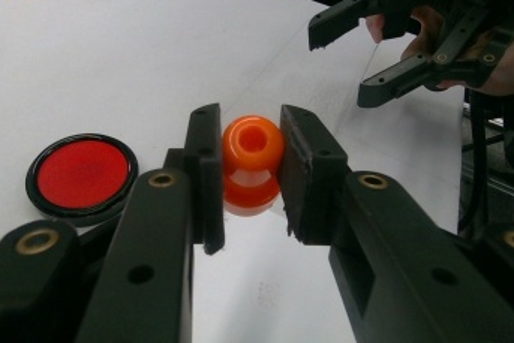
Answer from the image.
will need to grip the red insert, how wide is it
roughly 5.5 cm
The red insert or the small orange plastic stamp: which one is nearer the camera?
The small orange plastic stamp, by the look of it.
